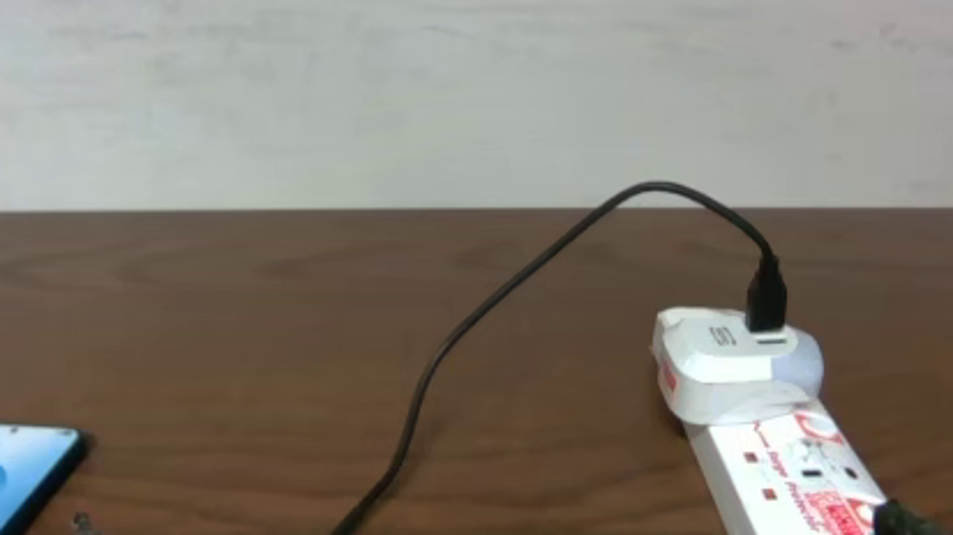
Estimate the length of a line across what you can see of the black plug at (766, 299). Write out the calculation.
True size ≈ 3.3 cm
Edge pixels: (766, 257), (766, 330)
Apparent size = 330 − 257 = 73 px
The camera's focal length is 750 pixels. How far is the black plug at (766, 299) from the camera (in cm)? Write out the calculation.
Depth = focal length × true size / apparent size = 750 × 3.3 / 73 = 33.9 cm
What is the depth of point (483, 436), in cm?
37.1
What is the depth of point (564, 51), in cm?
54.8
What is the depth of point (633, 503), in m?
0.330
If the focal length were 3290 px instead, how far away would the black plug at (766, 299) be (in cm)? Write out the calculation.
Depth = focal length × true size / apparent size = 3290 × 3.3 / 73 = 148.7 cm
